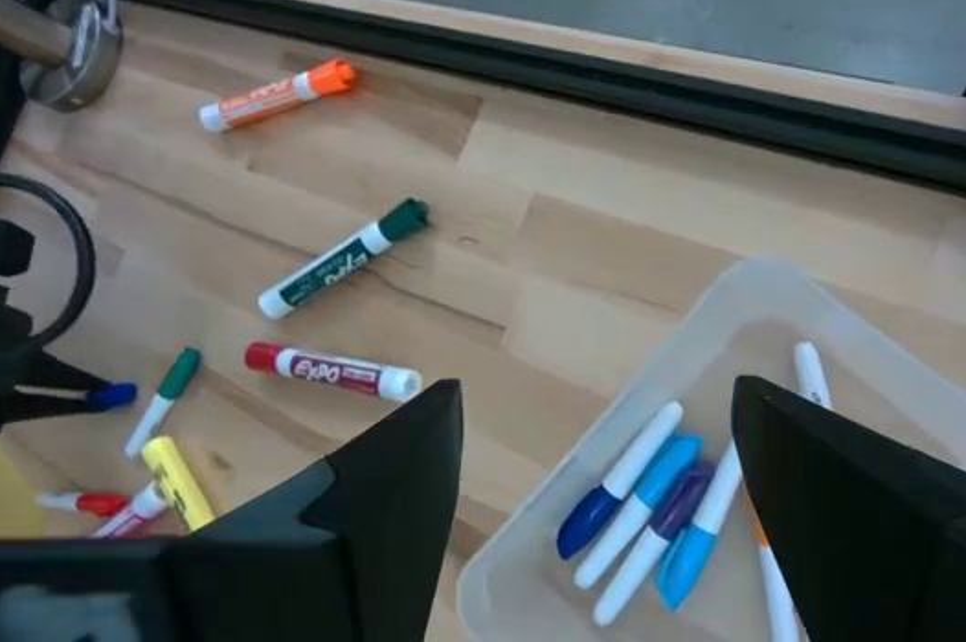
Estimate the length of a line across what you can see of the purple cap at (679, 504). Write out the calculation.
Actual span ~ 3.7 cm
Endpoints: (659, 532), (709, 464)
Span in pixels = sqrt((709 - 659)**2 + (532 - 464)**2) = 84 px
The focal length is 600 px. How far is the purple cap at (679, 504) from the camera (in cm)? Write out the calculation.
Distance from the camera = focal length * actual span / span in pixels = 600 * 3.7 / 84 = 26.4 cm
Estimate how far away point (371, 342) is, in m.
0.35
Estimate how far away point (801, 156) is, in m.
0.28
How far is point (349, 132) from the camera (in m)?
0.38
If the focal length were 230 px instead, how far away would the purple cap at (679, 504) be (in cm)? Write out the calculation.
Distance from the camera = focal length * actual span / span in pixels = 230 * 3.7 / 84 = 10.1 cm
